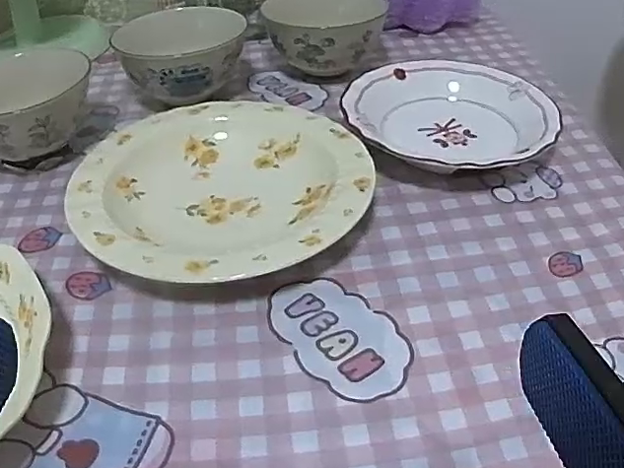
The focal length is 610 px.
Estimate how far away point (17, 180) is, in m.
0.47
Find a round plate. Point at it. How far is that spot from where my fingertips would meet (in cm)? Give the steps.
Where the fingertips would meet: pixel (272, 312), depth ≈ 12.9 cm
Round plate: pixel (219, 190), depth ≈ 43.4 cm
Ahead = object depth - fingertip depth = 43.4 - 12.9 = 30.5 cm
Right of the fingertips ≈ -3.5 cm
Down from the fingertips ≈ -0.4 cm
Total distance = √(ahead² + right² + down²) = √(30.5² + (-3.5)² + (-0.4)²) = 30.7 cm
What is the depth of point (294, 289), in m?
0.35
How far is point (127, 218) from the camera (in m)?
0.40
